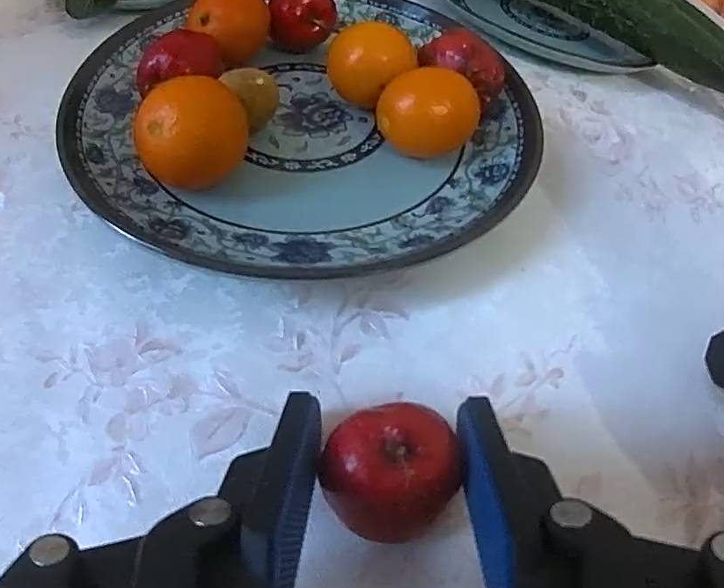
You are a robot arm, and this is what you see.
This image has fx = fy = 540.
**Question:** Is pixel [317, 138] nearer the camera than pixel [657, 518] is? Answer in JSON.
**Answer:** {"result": false}

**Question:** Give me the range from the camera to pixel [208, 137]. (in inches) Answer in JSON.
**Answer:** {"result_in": 5.7}

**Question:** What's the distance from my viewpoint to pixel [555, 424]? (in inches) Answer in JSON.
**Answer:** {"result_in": 5.4}

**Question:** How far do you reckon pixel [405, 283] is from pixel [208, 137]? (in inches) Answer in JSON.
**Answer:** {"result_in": 2.8}

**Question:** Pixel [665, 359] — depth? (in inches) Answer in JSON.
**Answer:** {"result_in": 6.1}

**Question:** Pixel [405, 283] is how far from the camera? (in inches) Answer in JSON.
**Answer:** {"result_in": 6.3}

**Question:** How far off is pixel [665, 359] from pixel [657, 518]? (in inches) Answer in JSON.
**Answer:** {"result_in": 2.1}

